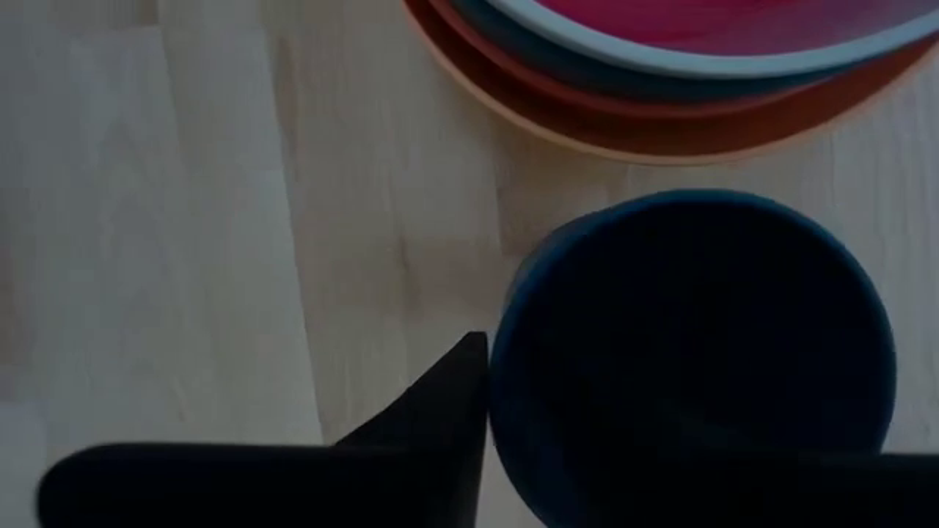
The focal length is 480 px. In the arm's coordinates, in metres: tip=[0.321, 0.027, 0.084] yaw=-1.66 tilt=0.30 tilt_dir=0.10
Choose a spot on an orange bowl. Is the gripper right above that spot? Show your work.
Orange bowl: at (722, 138)
Going straight down, the gripper lands at: (510, 301)
Offset right in the image ~ 0.052 m
Offset up in the image ~ 0.052 m
Image right, in the arm's axes = (cos(yaw), sin(yaw)) = (cos(-1.66), sin(-1.66)) = (-0.089, -0.996)
Image up, in the arm's axes = (-sin(yaw), cos(yaw)) = (0.996, -0.089)
Move = offset right * image right + offset up * image up = 0.052 * (-0.089, -0.996) + 0.052 * (0.996, -0.089) = (0.047, -0.056) m
Goal = tip + move = (0.321, 0.027) + (0.047, -0.056) = (0.368, -0.029) m
Length of the move = sqrt(0.047**2 + (-0.056)**2) = 0.073 m
Lined up (within 0.02 m)? 0.073 >= 0.02, so no
